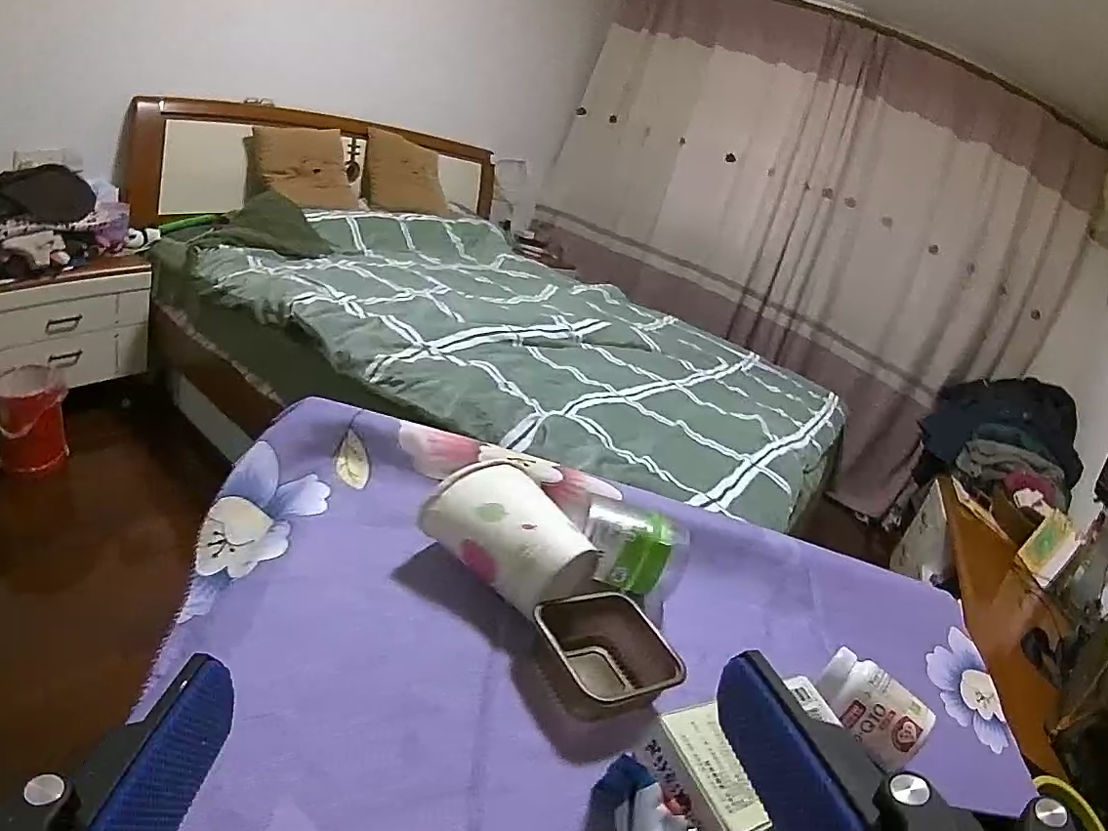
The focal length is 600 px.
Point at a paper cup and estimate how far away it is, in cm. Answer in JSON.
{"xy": [486, 513], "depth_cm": 32.9}
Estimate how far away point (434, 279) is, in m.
1.765
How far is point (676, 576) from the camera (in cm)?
37.5
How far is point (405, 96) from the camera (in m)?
2.261
